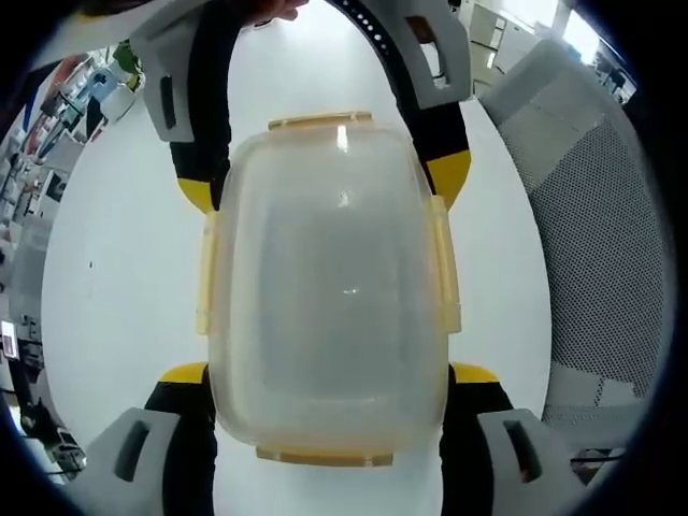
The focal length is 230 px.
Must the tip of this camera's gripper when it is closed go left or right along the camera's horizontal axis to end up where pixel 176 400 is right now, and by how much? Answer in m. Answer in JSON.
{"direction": "left", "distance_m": 0.057}

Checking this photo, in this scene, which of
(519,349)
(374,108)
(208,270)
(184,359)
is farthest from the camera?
(374,108)

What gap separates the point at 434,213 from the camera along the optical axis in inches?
3.93

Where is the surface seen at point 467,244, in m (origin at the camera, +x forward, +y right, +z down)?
(0.164, 0.105, -0.013)

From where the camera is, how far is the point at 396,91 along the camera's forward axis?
6.2cm

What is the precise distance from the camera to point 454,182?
0.091m

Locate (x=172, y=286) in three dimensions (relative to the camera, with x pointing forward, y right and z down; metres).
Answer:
(0.177, -0.161, 0.025)

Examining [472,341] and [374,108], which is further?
[374,108]

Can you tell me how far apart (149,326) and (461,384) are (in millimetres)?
266

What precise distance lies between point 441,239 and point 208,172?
11.6cm

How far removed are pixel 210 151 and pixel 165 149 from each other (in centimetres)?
27.0

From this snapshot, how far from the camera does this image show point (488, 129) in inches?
7.76

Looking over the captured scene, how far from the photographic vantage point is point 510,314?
0.479 ft

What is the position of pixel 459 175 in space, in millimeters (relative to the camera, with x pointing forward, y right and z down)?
(87, 55, -38)

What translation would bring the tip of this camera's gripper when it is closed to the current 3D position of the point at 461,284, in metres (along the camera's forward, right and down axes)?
(0.033, 0.097, -0.032)

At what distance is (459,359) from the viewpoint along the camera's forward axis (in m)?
0.143

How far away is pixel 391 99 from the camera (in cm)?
21.4

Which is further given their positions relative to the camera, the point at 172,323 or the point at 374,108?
the point at 374,108

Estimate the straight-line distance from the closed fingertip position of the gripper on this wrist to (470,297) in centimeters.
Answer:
11.1

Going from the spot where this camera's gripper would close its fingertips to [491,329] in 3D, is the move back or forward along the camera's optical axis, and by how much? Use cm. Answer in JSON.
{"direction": "forward", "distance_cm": 2.1}

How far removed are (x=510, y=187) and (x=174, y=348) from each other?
366 millimetres

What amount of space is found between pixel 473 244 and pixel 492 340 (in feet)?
0.264

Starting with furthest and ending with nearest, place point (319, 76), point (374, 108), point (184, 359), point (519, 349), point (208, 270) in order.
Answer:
1. point (319, 76)
2. point (374, 108)
3. point (184, 359)
4. point (519, 349)
5. point (208, 270)

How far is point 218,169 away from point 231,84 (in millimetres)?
314

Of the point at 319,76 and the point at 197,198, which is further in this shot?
the point at 319,76

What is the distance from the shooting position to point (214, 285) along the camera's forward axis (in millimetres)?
103

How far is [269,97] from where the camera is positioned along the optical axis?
0.232 meters
